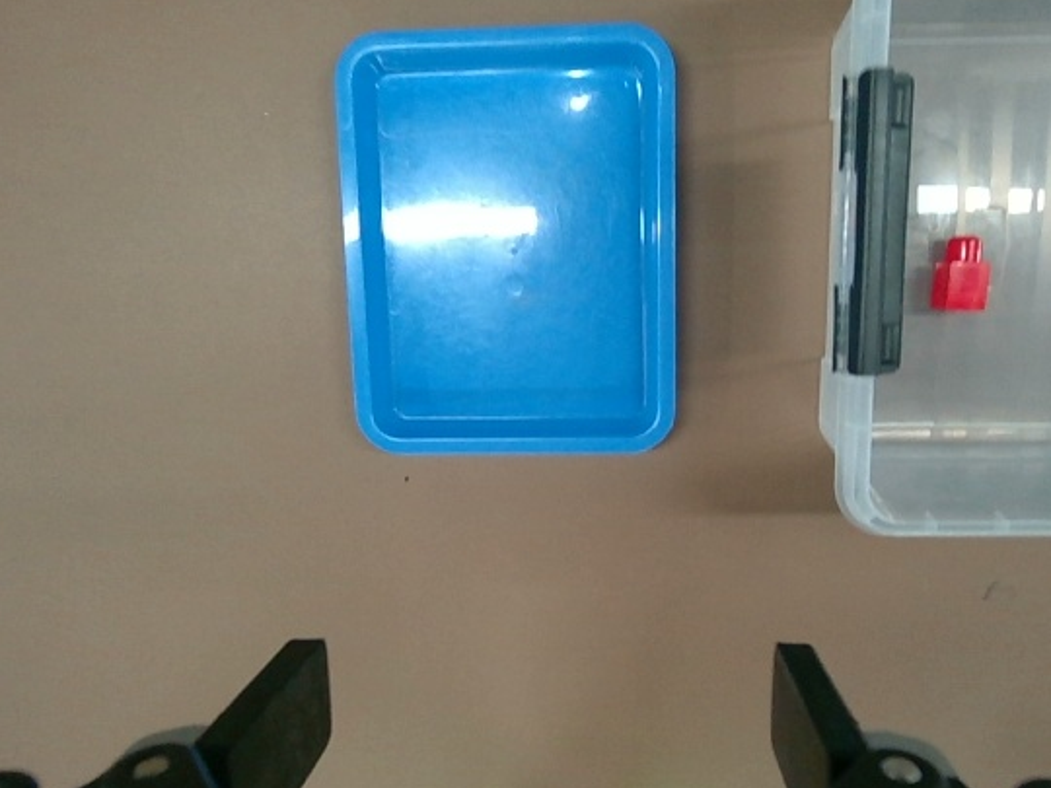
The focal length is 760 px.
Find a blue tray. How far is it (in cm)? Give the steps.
Location: (507, 152)
Endpoints: (504, 30), (513, 450)
Apparent size = √((513 − 504)² + (450 − 30)²) = 420 px
Real size ≈ 32.6 cm
Distance from the camera = focal length × real size ÷ apparent size = 760 × 32.6 ÷ 420 = 59.0 cm
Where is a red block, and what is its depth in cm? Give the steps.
Location: (962, 279)
Endpoints: (960, 236), (960, 310)
Apparent size = 310 − 236 = 74 px
Real size ≈ 5.7 cm
Distance from the camera = focal length × real size ÷ apparent size = 760 × 5.7 ÷ 74 = 58.5 cm
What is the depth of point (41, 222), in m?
0.635
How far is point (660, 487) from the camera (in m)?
0.652
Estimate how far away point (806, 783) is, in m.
0.125
